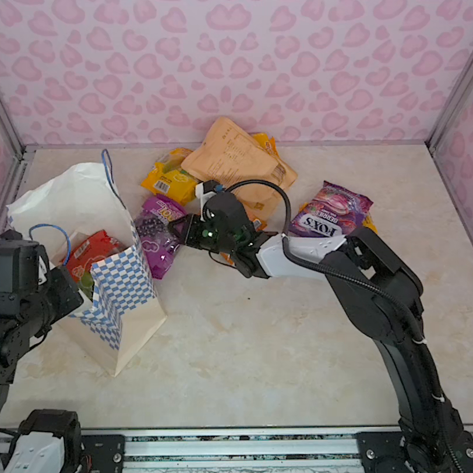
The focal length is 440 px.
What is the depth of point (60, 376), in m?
0.839
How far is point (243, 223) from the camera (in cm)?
80.6
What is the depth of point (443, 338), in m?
0.900
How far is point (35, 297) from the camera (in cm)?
56.2
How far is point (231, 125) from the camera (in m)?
1.104
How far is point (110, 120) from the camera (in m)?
1.194
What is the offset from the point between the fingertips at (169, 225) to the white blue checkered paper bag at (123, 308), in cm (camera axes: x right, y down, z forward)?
-7.3, 13.8, -16.6
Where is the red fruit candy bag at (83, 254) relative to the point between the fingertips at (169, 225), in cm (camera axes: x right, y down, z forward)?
-18.0, 5.6, -5.0
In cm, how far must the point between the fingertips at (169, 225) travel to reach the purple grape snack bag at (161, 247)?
7.0
